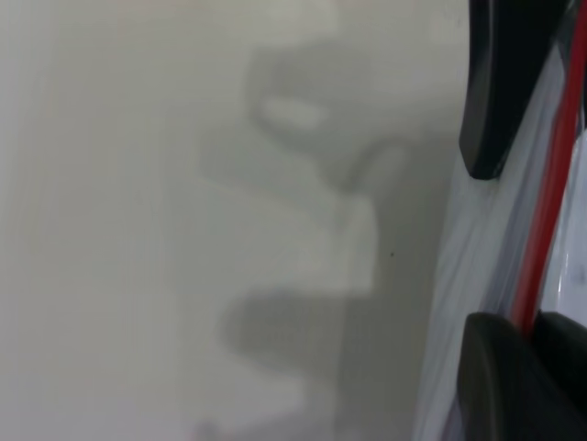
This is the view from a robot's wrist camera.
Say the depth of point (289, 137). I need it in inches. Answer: The camera is 10.6 in from point (289, 137).
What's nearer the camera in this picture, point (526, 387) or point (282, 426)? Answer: Point (526, 387).
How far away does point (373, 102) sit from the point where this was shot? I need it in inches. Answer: It's about 10.6 in away.
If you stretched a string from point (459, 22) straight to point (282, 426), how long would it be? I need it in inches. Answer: 8.2 in or so.
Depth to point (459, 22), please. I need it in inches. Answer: About 10.8 in.
